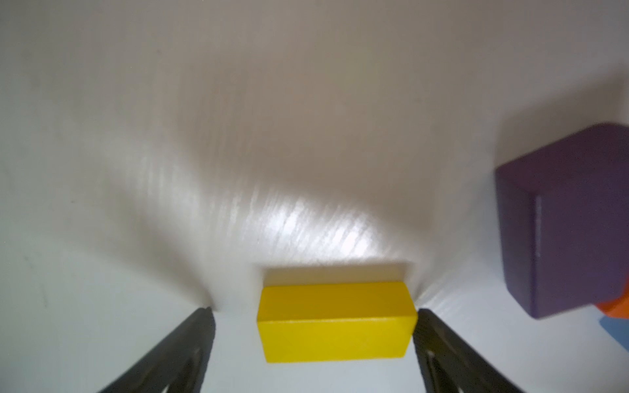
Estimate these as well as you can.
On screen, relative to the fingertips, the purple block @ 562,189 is higher.
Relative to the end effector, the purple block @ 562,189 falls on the right.
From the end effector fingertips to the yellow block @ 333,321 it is 1.8 centimeters.
